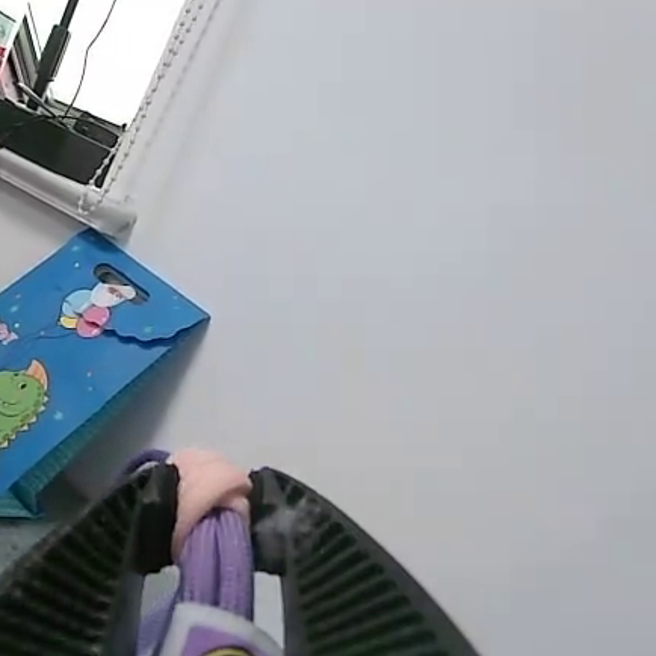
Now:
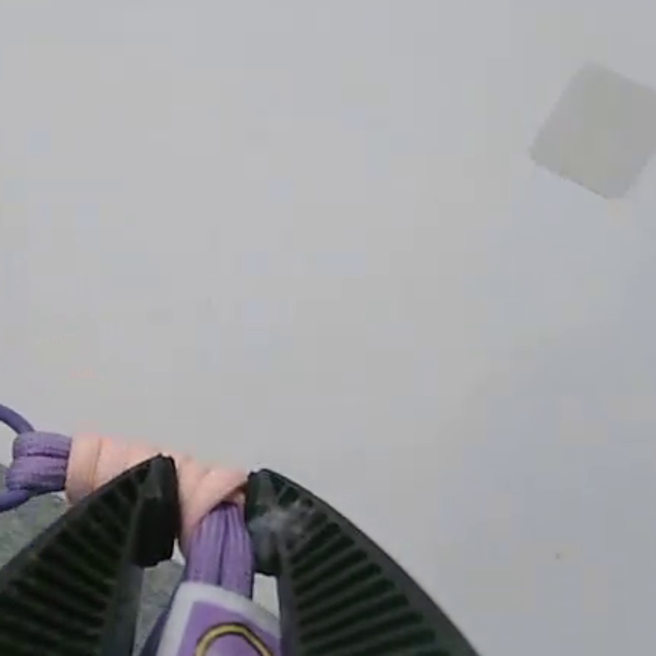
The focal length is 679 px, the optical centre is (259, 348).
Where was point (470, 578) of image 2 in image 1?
out of view
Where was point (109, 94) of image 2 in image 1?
[348, 318]
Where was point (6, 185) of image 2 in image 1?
[256, 378]
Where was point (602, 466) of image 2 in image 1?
out of view
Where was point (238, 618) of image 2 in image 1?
on the gripper
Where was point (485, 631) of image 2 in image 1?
out of view
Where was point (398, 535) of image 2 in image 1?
out of view
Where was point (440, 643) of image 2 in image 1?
on the gripper
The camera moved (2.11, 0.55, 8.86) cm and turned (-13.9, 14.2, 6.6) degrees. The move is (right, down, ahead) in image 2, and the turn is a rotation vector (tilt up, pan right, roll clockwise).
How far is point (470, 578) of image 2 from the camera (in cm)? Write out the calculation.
Same point in image 1: out of view, so can't triangulate
Depth ≈ 42.7 cm
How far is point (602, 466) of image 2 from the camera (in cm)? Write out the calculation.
Same point in image 1: out of view, so can't triangulate
Depth ≈ 39.7 cm
